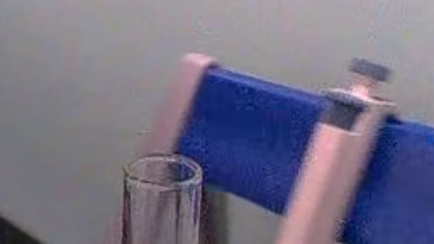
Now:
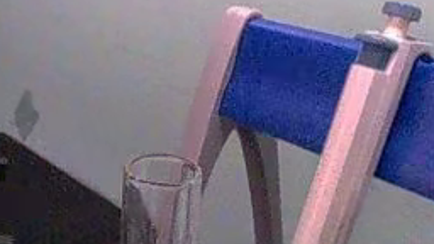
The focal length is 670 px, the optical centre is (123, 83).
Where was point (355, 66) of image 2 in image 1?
[320, 124]
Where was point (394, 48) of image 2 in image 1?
[361, 107]
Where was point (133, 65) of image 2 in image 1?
[77, 106]
